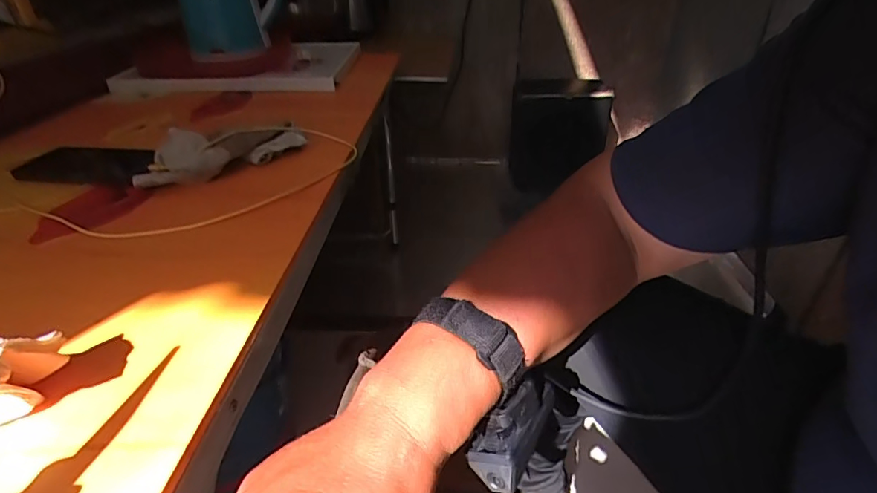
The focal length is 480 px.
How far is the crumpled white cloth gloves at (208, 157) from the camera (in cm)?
58.8
